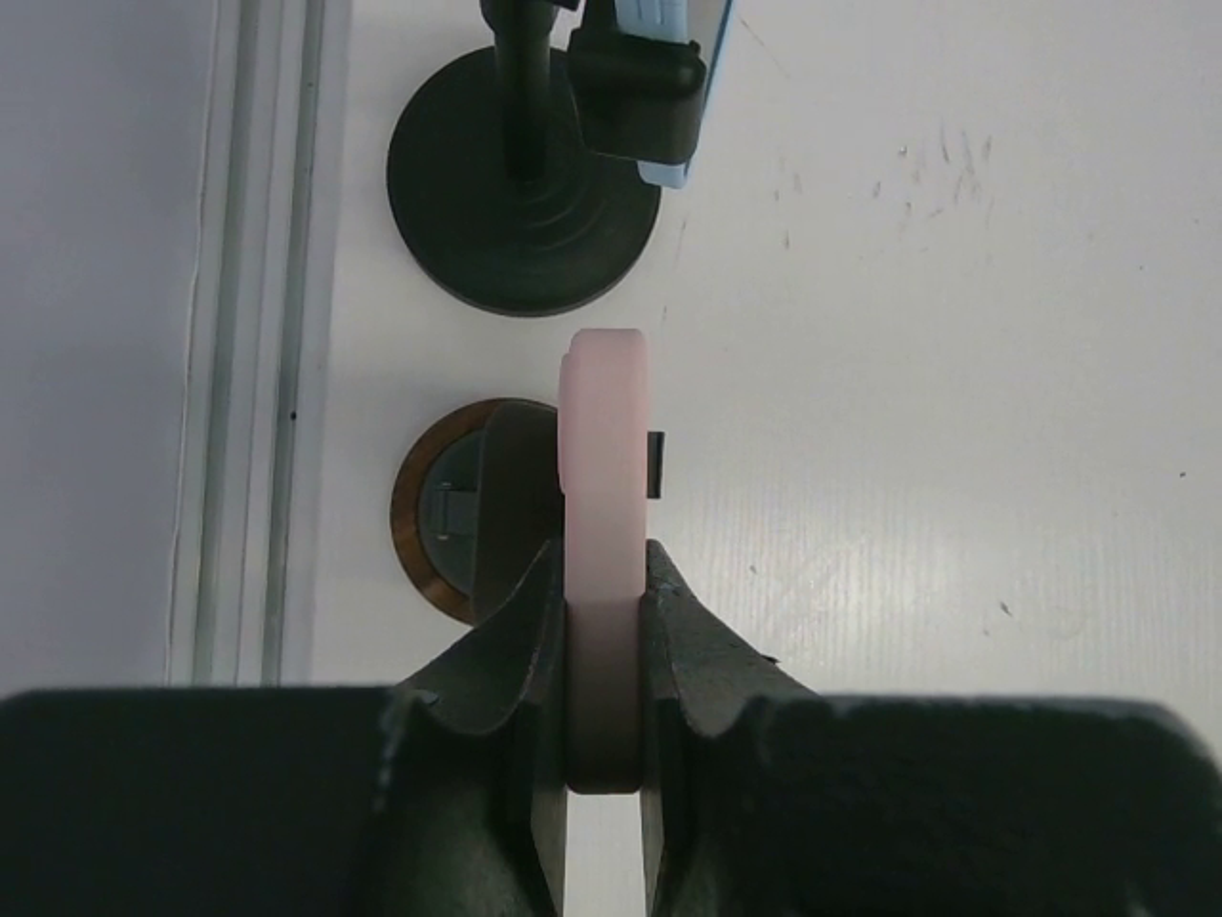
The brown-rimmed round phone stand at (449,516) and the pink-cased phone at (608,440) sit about 182 millimetres from each other.
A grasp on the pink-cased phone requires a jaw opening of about 12 millimetres.
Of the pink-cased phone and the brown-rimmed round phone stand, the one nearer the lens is the pink-cased phone.
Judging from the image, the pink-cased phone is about 69 millimetres long.
